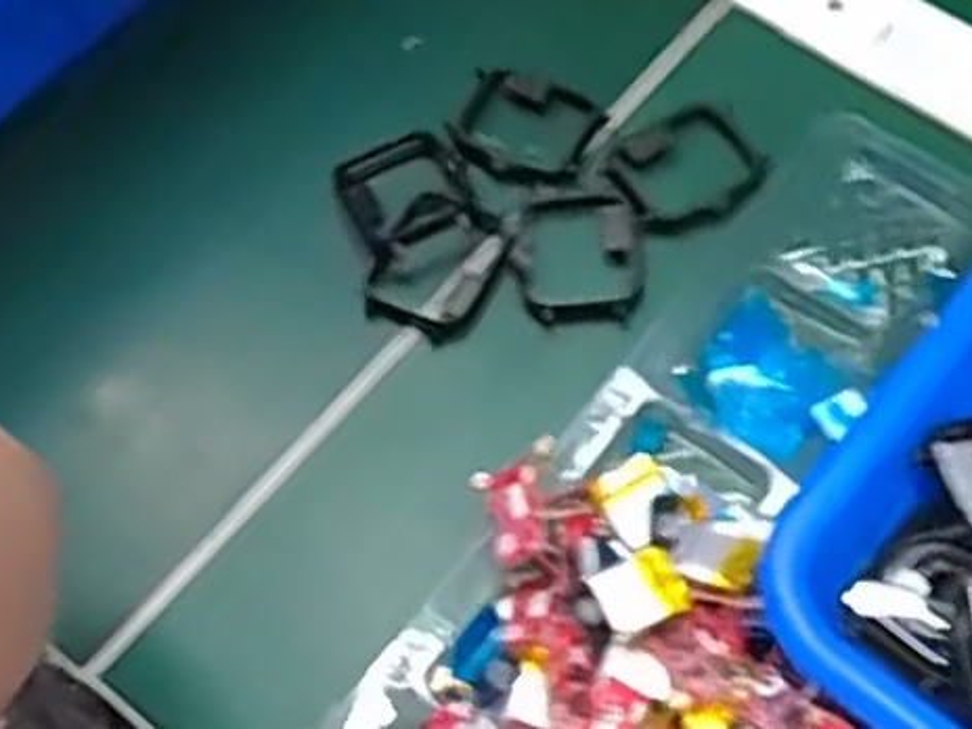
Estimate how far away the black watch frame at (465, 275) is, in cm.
39.8
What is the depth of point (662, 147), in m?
0.408
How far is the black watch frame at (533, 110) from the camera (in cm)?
42.1
